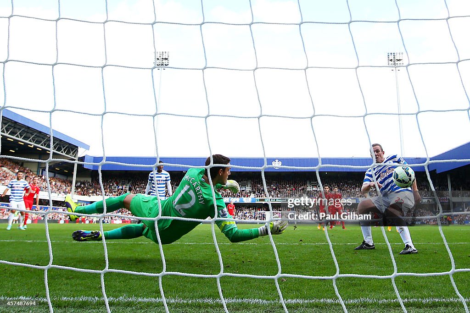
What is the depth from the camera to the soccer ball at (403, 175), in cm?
403.1
